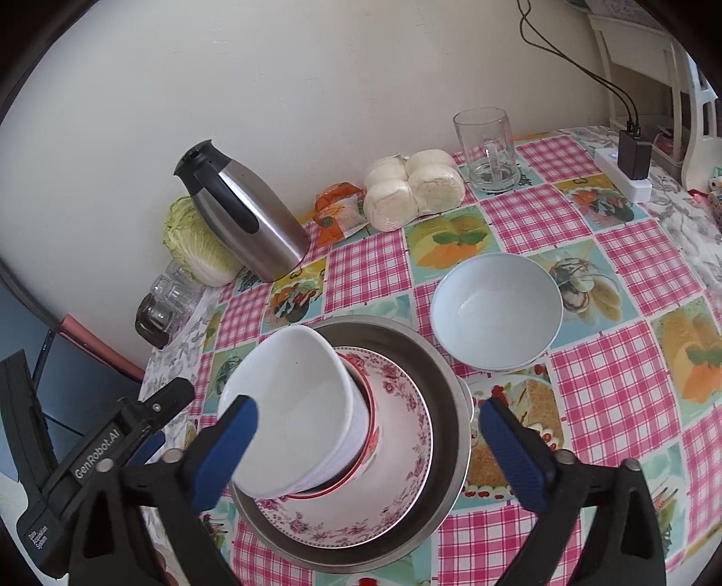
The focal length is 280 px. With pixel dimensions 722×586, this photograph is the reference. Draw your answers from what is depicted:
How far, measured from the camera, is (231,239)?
0.413 metres

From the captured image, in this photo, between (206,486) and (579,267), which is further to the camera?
(579,267)

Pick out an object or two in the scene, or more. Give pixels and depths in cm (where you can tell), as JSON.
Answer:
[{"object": "floral plate", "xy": [406, 464], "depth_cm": 19.5}, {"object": "red-rimmed floral bowl", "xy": [371, 453]}, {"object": "glass mug", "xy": [490, 149]}, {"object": "orange packet", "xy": [339, 212], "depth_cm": 42.4}, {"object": "power strip", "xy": [638, 190]}, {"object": "metal basin", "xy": [433, 361], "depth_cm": 21.4}]

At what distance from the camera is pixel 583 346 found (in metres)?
0.201

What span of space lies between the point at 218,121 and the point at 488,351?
615 mm

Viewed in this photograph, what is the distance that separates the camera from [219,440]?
0.077 meters

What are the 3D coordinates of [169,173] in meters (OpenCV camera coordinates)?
(-0.464, -0.342, 0.465)

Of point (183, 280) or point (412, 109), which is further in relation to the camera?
point (183, 280)

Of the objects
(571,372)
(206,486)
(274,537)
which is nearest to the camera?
(206,486)

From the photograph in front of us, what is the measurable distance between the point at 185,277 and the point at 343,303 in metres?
0.471

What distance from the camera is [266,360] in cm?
20.0

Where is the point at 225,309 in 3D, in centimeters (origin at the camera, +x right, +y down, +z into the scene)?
(-29.1, -1.8, 52.2)

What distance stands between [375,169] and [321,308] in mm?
230

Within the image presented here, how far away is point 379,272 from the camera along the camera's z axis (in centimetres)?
36.8

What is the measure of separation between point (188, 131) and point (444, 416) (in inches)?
26.48

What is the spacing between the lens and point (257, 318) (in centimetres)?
44.2

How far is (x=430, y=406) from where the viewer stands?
198 millimetres

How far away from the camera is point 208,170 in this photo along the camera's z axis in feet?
0.949
